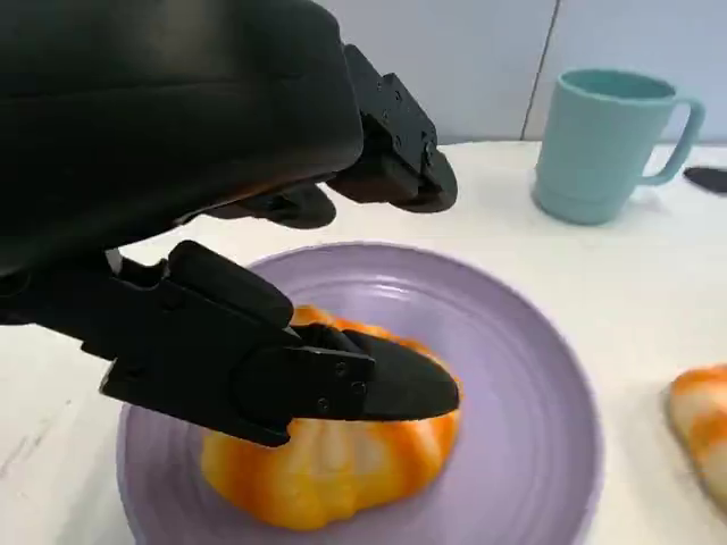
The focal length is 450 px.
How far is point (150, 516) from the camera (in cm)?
14.7
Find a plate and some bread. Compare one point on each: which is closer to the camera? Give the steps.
Plate: pixel (535, 374), depth: about 20.2 cm
Bread: pixel (340, 466), depth: about 15.6 cm
Depths: 15.6 < 20.2
Closer: bread
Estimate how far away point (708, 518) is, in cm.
16.8
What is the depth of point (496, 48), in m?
0.374
